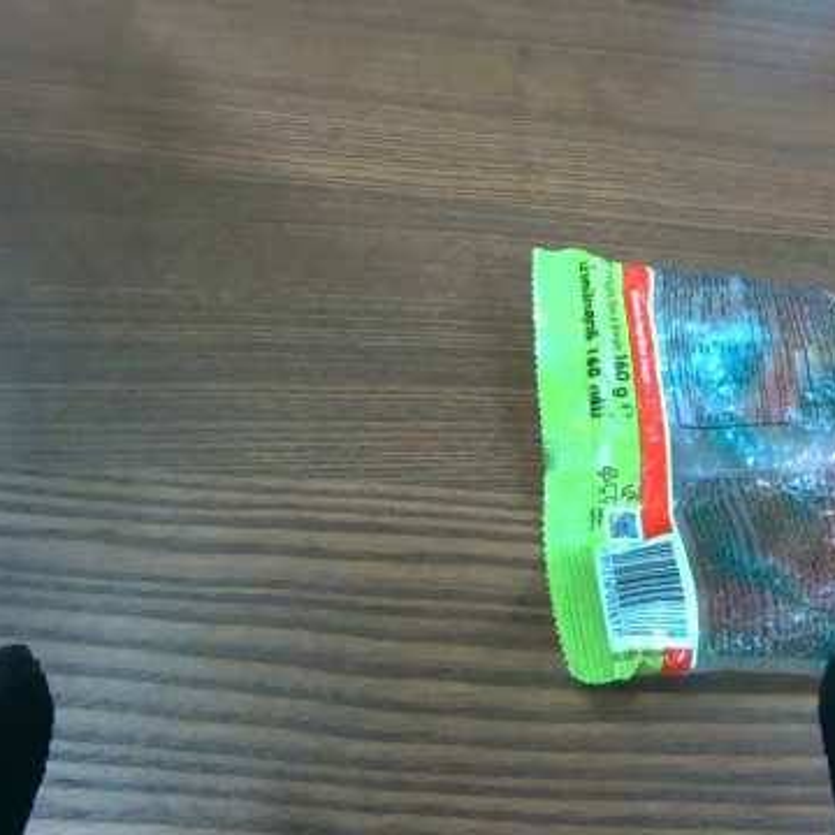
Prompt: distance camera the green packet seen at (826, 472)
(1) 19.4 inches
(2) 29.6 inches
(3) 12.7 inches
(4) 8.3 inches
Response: (4)

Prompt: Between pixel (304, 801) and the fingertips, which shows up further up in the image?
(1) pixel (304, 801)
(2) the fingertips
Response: (2)

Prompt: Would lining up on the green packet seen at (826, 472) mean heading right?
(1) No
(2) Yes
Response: (2)

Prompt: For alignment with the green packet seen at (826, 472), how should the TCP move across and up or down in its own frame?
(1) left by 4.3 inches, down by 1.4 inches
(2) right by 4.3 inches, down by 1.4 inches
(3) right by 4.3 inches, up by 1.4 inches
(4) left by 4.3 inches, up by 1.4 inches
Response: (2)

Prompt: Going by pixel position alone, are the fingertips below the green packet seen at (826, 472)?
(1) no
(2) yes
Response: (2)

